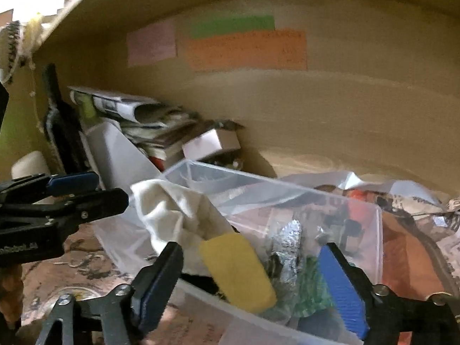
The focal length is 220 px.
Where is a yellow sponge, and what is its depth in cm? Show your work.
Location: (237, 271)
Endpoints: (216, 285), (260, 262)
Size in pixels = √((260 − 216)² + (285 − 262)²) = 50 px
True size ≈ 3.5 cm
Distance from the camera = focal length × true size ÷ size in pixels = 220 × 3.5 ÷ 50 = 15.4 cm
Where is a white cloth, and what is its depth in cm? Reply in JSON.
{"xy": [172, 212], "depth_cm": 17.6}
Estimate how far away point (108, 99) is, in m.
0.279
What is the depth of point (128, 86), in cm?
40.9
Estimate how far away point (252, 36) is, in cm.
27.7
